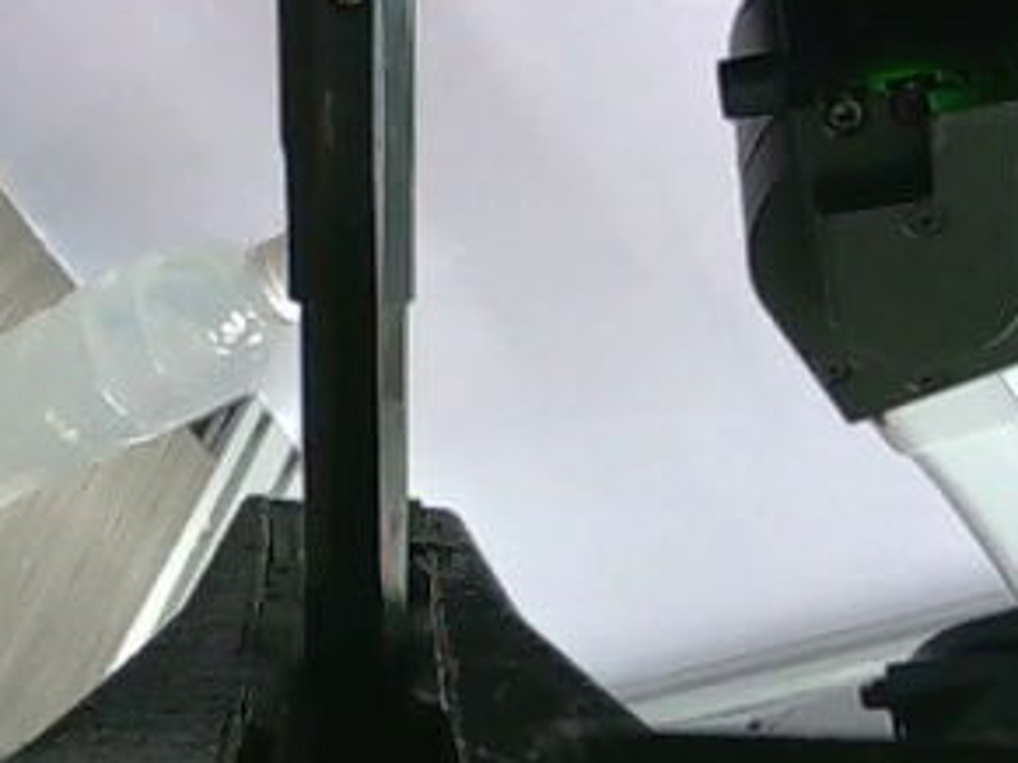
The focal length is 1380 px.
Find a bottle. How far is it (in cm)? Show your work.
Location: (152, 348)
Edges: (65, 302), (128, 442)
Size in pixels = sqrt((128 - 65)^2 + (442 - 302)^2) = 154 px
Actual size ≈ 5.9 cm
Distance = focal length * actual size / size in pixels = 1380 * 5.9 / 154 = 52.9 cm
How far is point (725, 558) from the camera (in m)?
0.796
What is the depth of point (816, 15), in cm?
22.1
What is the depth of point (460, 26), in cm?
62.8
